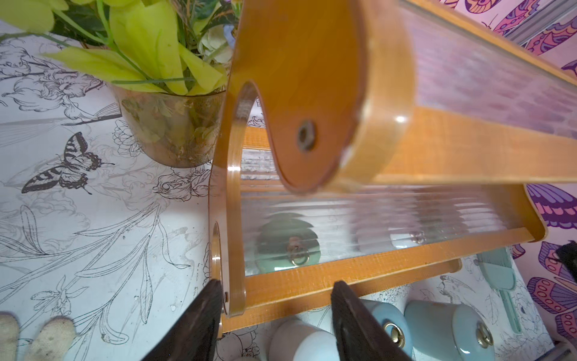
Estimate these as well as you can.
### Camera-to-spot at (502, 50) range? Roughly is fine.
12cm

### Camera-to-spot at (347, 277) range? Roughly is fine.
18cm

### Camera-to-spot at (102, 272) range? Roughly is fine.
24cm

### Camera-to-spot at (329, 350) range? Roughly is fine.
22cm

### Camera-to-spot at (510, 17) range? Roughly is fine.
52cm

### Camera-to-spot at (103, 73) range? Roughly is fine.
15cm

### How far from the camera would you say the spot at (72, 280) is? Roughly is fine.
23cm

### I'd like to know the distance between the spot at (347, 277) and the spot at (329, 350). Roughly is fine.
10cm

